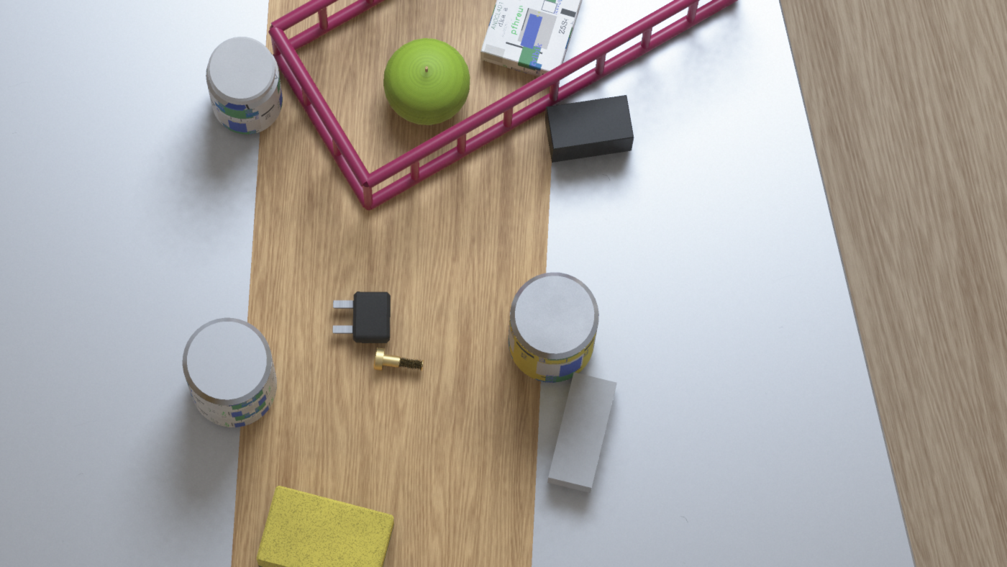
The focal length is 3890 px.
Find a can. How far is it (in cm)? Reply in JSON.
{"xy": [229, 372], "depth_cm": 321.0}
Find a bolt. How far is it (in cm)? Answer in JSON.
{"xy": [394, 361], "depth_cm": 331.2}
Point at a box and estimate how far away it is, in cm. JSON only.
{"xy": [589, 128], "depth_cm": 332.5}
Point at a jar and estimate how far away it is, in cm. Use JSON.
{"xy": [244, 85], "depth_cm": 326.6}
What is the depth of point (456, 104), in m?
3.326
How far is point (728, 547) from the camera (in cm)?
329.6
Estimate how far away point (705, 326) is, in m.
3.337
